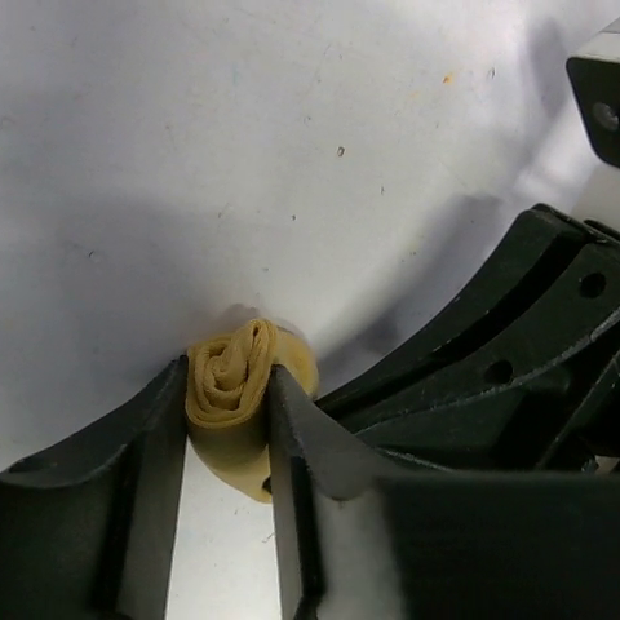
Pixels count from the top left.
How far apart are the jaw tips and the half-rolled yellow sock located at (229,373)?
11mm
